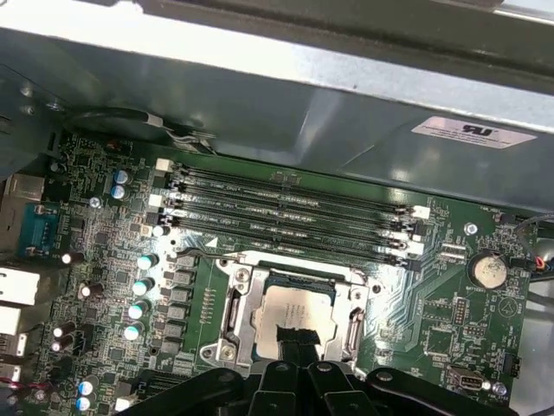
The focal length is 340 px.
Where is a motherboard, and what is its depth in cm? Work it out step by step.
Location: (193, 255)
Edges: (68, 275), (527, 293)
Size in the image = sqrt((527 - 68)**2 + (293 - 275)**2) = 459 px
Actual size ~ 28.7 cm
Distance from the camera = focal length * actual size / size in the image = 340 * 28.7 / 459 = 21.3 cm
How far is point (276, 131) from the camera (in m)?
0.147
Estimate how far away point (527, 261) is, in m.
0.212
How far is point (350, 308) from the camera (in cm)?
20.7
